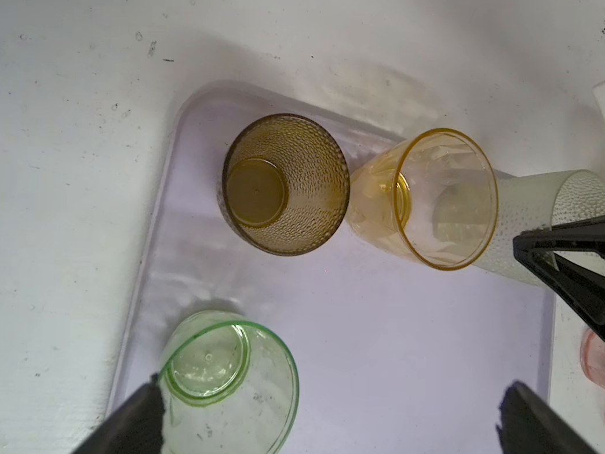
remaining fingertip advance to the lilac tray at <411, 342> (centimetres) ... 17.5
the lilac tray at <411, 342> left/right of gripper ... right
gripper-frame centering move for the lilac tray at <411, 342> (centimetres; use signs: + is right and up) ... 7.1, -17.6
